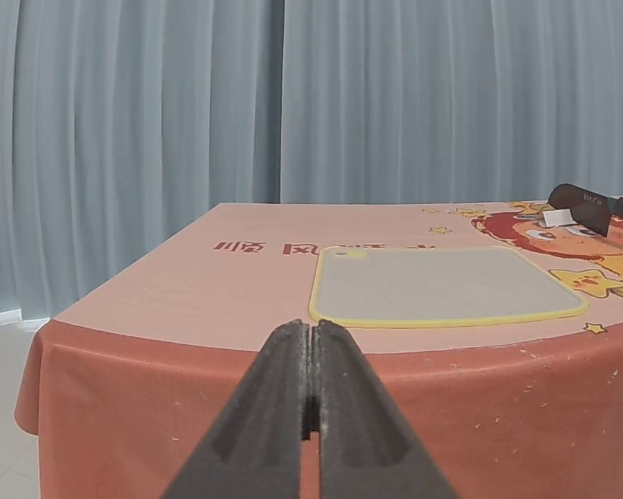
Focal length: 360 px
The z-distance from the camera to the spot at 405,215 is 69cm.
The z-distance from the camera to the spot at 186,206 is 132cm.
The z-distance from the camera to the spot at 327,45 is 113cm.
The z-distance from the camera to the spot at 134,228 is 138cm.
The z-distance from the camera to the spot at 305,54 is 113cm.
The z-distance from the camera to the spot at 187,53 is 115cm.
